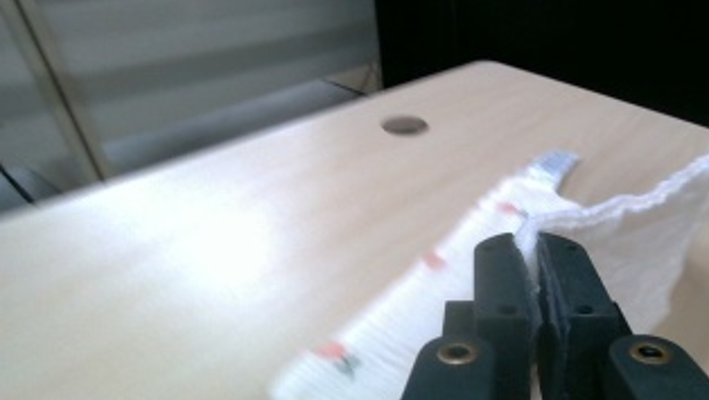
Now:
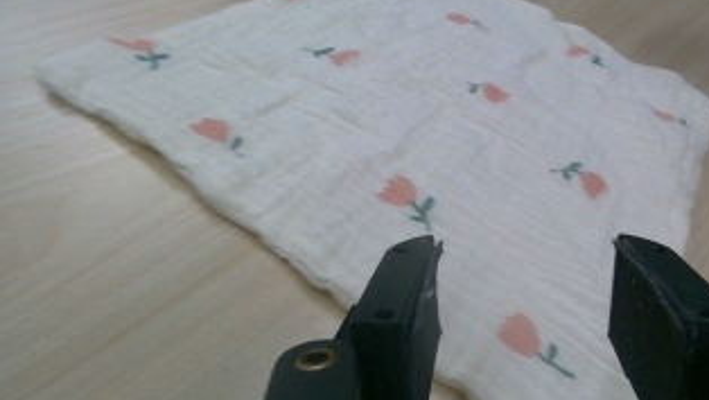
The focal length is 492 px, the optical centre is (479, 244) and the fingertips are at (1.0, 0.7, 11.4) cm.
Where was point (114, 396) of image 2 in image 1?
out of view
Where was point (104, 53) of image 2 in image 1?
[313, 368]
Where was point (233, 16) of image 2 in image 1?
[399, 300]
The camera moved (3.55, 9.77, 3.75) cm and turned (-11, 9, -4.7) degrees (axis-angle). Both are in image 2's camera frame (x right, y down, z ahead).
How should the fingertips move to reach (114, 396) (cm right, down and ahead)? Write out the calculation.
Same point in image 1: out of view, so can't triangulate
Depth ≈ 13.4 cm
Right of the camera ≈ -10.1 cm
Down from the camera ≈ 4.2 cm
From the fingertips = (right, down, depth) - fingertips = (-10.1, 4.2, 13.4) - (1.0, 0.7, 11.4) = (-11.1, 3.5, 2.0) cm
Between the fingers? no
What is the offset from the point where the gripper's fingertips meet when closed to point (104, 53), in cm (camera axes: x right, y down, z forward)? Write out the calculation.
Same point in image 1: (313, 368)
Lens distortion: small
Corrected for the turn = (313, 368) rotated by (11, -9, 4.7) degrees = (221, 258)
Disparity in y = 258 - 53 = 205 px
Pixels from centre = 258 - 244 = 14 px
Depth = (focal length · move down - pixels from centre · move ahead) / disparity = (492 · 9.77 - 14 · 3.75) / 205 = (4806.84 - 52.5) / 205 = 4754.34 / 205 = 23.2 cm
Right of the camera ≈ -17.9 cm
Down from the camera ≈ -9.1 cm
From the fingertips = (right, down, depth) - fingertips = (-17.9, -9.1, 23.2) - (1.0, 0.7, 11.4) = (-18.9, -9.8, 11.8) cm
Between the fingers? no
